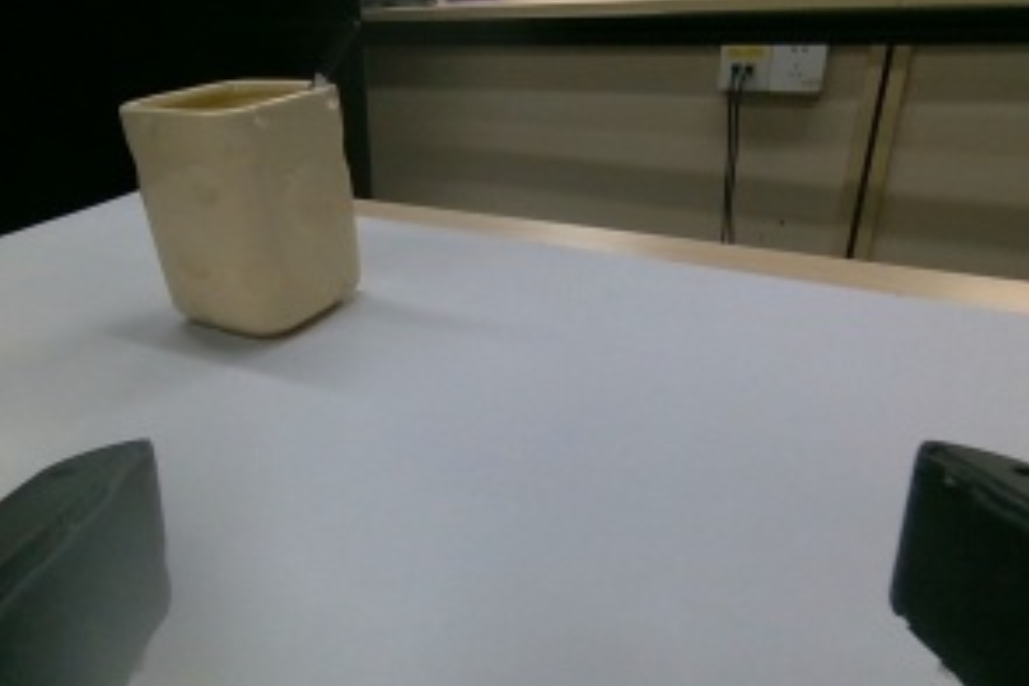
**Question:** The cup: how wide?
**Answer:** about 3.8 inches

